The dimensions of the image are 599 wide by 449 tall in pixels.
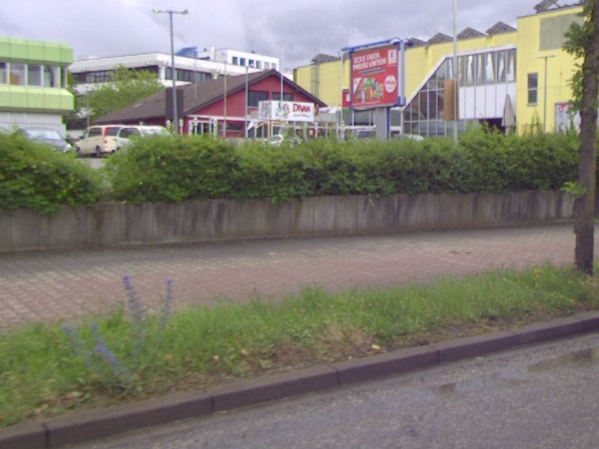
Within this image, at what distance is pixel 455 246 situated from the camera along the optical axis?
12045mm

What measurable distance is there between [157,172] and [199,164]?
0.67m

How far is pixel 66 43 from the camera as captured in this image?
2183 inches

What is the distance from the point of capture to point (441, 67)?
59.1 m

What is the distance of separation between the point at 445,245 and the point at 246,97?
43793 millimetres

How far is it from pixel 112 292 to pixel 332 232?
610 centimetres

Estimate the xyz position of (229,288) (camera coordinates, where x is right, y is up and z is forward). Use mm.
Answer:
(-733, -666, 8362)

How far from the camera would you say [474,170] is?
15.5 m

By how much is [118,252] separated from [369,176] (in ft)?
17.3

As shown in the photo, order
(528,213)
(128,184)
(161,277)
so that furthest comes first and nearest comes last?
1. (528,213)
2. (128,184)
3. (161,277)

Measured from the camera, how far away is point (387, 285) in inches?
347

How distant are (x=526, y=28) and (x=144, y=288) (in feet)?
158

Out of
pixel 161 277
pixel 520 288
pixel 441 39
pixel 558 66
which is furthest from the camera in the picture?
pixel 441 39

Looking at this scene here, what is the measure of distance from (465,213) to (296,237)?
14.6 feet

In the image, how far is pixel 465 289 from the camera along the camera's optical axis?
768cm

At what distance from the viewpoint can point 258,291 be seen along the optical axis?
831 centimetres

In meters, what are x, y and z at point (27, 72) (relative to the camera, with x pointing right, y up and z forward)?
(-18.90, 10.37, 54.54)

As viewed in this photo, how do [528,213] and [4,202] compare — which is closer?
[4,202]

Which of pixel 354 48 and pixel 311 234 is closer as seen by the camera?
pixel 311 234

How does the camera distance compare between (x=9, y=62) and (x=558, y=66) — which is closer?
(x=558, y=66)

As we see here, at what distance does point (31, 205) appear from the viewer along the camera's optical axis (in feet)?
35.5

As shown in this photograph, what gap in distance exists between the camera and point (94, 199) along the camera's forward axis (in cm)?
1126

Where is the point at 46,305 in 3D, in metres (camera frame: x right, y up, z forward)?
(-2.36, -0.72, 7.48)
